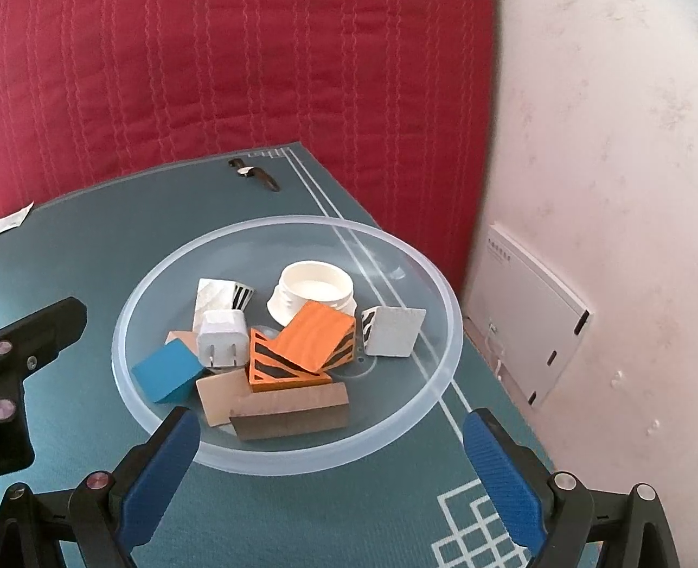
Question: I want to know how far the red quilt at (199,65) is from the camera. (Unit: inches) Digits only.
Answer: 20.3

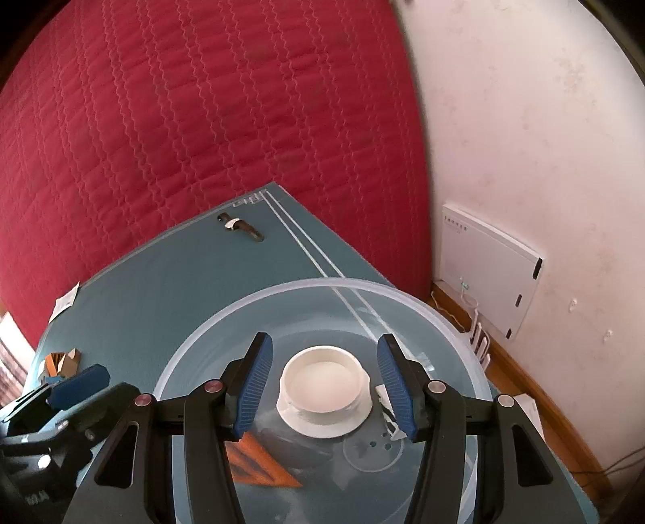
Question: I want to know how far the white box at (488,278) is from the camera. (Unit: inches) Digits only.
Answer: 27.1

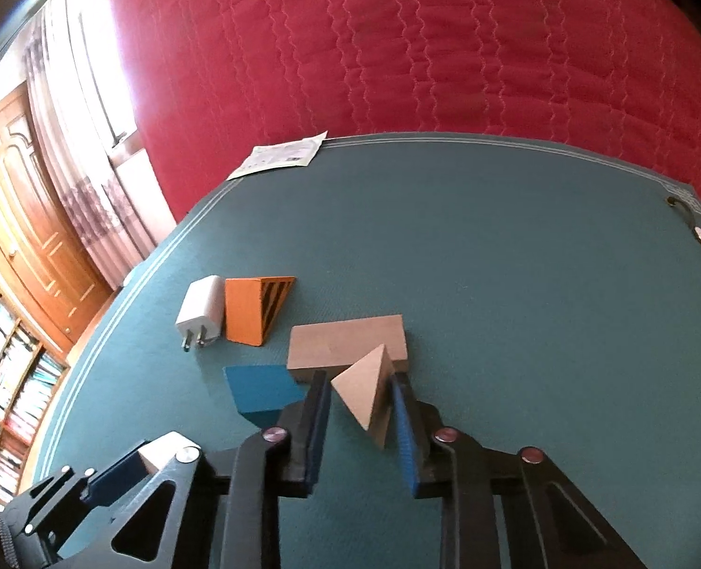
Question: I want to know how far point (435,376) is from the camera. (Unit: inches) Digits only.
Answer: 5.2

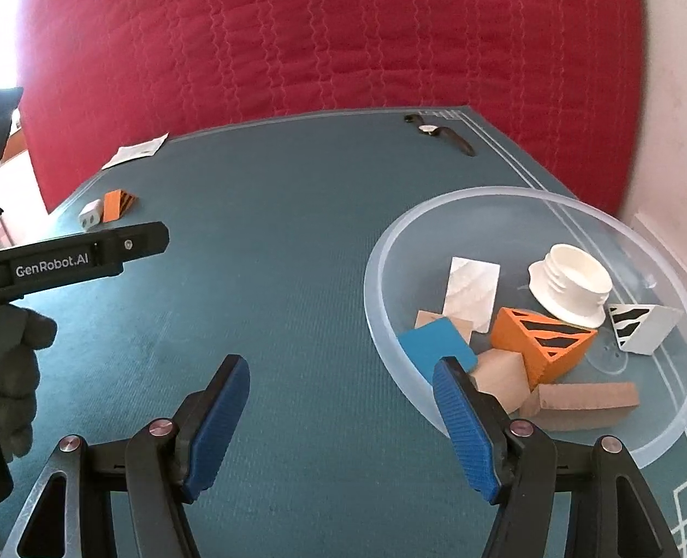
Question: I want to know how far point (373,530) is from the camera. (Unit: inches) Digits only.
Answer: 4.5

